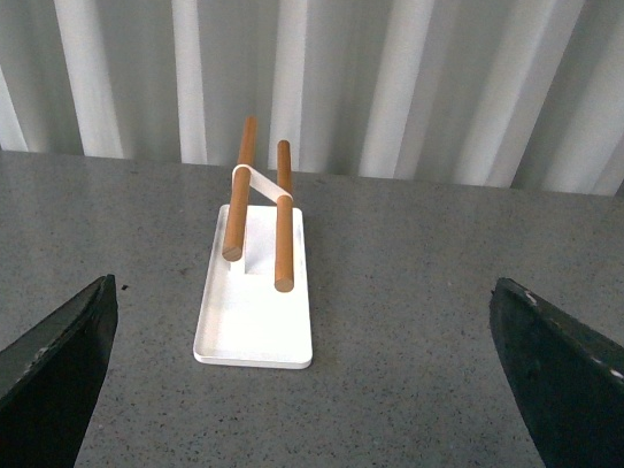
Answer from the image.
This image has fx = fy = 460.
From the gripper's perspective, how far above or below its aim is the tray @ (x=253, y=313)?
down by 25.6 cm

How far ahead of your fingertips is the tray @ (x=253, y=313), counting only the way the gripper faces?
26.0 cm

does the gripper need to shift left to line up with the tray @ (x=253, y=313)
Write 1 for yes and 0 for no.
1

